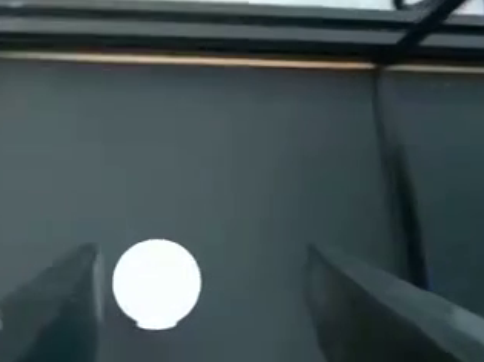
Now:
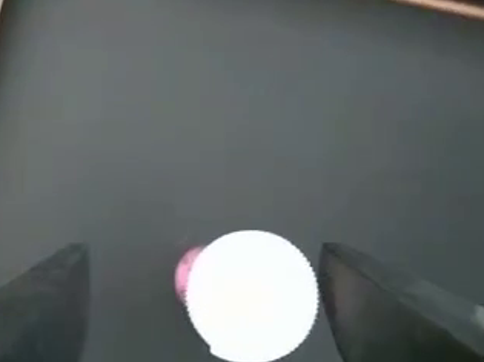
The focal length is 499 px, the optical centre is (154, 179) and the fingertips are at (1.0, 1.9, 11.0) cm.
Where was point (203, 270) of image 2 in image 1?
[122, 271]
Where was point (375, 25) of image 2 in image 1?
[220, 89]
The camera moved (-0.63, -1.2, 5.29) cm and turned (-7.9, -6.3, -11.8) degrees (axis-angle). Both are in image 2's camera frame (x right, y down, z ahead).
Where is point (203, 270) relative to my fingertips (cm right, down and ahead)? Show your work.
Match in image 1: (122, 271)
Lens distortion: small
With the camera's turn undone = (122, 271) rotated by (7.9, 6.3, 11.8) degrees = (166, 199)
Parallax in y = 199 - 270 = -71 px
Pixels from centre = 199 - 179 = 20 px
Depth = (focal length * move down - pixels from centre * move ahead) / parallax = (499 * (-1.2) - 20 * 5.29) / (-71) = (-598.8 - 105.8) / (-71) = -704.6 / (-71) = 9.9 cm
Right of the camera = (x - centre x) * depth / focal length = (203 - 154) * 9.9 / 499 = 1.0 cm
Down from the camera = (y - centre y) * depth / focal length = (270 - 179) * 9.9 / 499 = 1.8 cm
Offset = (right, down, depth) - fingertips = (1.0, 1.8, 9.9) - (1.0, 1.9, 11.0) = (0.0, -0.1, -1.1) cm
Would closing now pinch that exact spot? yes
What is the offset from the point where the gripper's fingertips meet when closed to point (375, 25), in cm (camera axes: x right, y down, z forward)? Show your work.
Match in image 1: (220, 89)
Lens distortion: small
With the camera's turn undone = (220, 89) rotated by (7.9, 6.3, 11.8) degrees = (305, 35)
Parallax in x = 305 - 375 = -70 px
Pixels from centre = 305 - 154 = 151 px
Depth = (focal length * move right - pixels from centre * move ahead) / parallax = (499 * (-0.63) - 151 * 5.29) / (-70) = (-314.37 - 798.79) / (-70) = -1113.16 / (-70) = 15.9 cm
Right of the camera = (x - centre x) * depth / focal length = (375 - 154) * 15.9 / 499 = 7.0 cm
Down from the camera = (y - centre y) * depth / focal length = (25 - 179) * 15.9 / 499 = -4.9 cm
Offset = (right, down, depth) - fingertips = (7.0, -4.9, 15.9) - (1.0, 1.9, 11.0) = (6.0, -6.8, 4.9) cm
Would closing now pinch that exact spot? no
